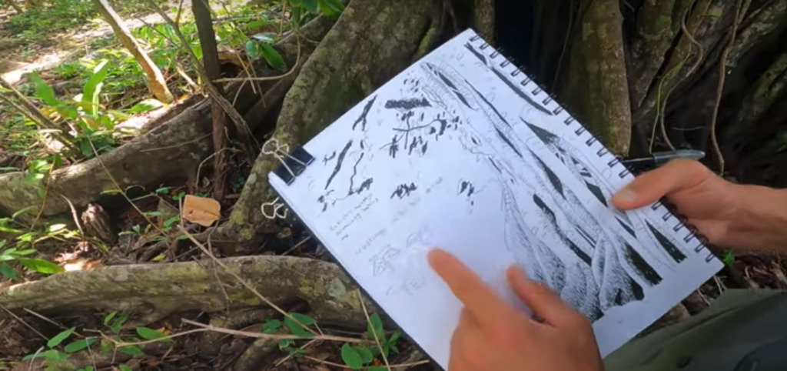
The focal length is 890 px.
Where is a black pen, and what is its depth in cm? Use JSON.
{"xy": [662, 158], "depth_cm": 75.3}
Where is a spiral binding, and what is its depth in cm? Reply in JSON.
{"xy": [602, 150], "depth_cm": 72.0}
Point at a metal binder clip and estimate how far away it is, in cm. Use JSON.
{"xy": [287, 159], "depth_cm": 71.4}
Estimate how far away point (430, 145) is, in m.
0.73
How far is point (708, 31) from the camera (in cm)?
107.7
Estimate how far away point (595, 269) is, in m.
0.71
